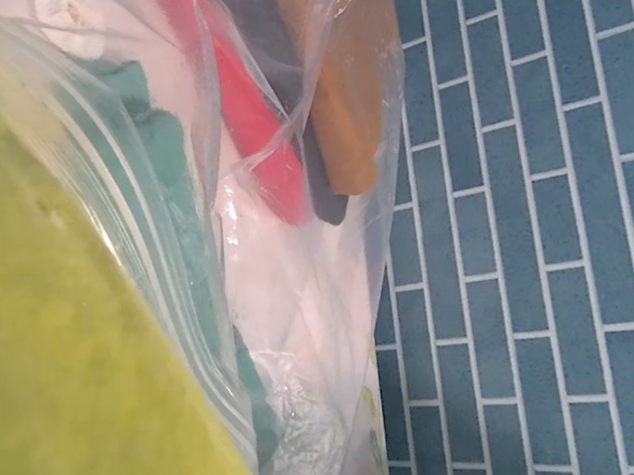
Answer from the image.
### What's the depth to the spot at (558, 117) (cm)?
About 72 centimeters from the camera.

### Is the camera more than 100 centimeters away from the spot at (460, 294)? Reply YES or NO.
NO.

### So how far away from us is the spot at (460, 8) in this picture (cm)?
That's 78 centimeters.

